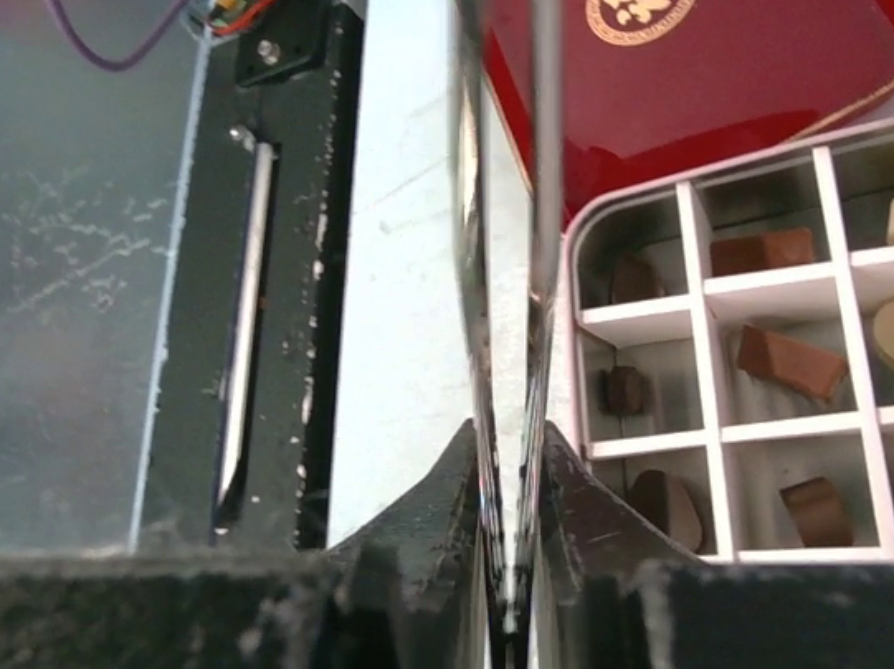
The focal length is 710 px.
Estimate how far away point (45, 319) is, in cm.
50.7
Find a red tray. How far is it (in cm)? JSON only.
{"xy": [736, 48], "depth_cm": 31.0}
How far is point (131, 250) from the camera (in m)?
0.478
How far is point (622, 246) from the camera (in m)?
0.290
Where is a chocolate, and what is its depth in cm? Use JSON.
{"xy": [780, 359], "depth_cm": 25.0}
